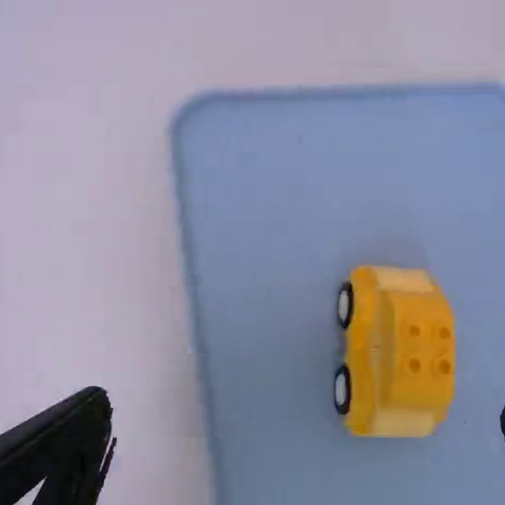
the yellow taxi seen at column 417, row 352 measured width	0.06 m.
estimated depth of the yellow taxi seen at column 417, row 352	0.20 m.
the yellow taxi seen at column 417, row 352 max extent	0.09 m.
